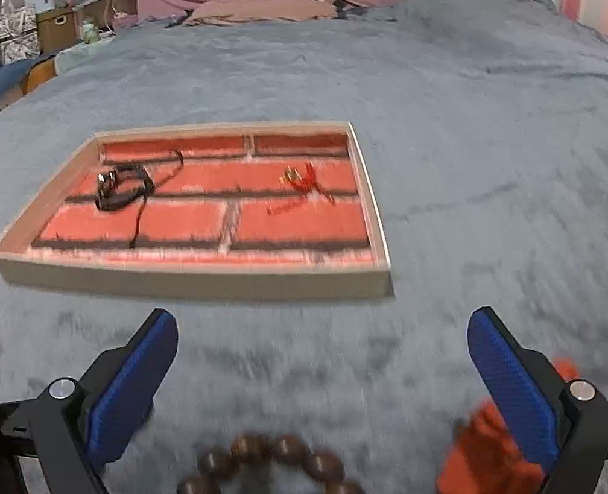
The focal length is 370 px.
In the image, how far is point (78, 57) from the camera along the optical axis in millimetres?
1502

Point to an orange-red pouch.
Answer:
[485, 477]

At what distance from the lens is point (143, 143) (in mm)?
423

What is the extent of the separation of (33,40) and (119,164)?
1.91 meters

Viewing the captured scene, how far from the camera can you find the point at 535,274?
0.25 m

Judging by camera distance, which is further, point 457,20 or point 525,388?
point 457,20

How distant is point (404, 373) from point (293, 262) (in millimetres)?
121

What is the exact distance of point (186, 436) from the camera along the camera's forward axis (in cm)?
18.2

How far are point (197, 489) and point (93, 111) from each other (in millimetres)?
664

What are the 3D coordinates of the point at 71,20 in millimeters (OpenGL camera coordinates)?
(-1430, 1309, -1607)

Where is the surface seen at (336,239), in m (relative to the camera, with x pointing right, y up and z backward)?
(0.027, 0.006, -0.308)

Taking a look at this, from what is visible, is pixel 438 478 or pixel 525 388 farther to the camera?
pixel 438 478

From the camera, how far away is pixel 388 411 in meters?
0.19

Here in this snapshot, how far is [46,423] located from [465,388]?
20.9cm

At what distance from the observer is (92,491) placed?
0.149 feet

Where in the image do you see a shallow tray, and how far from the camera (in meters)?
(198, 281), 0.239 meters

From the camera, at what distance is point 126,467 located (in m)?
0.16

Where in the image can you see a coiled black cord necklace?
(119,186)

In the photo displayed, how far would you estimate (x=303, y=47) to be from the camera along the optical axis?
0.88 metres

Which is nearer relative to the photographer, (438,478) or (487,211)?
(438,478)
